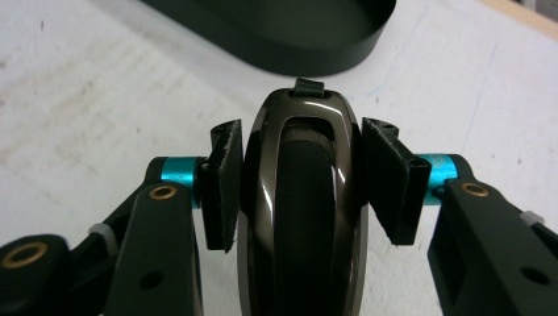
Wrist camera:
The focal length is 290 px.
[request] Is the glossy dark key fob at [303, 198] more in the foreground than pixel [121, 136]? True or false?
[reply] True.
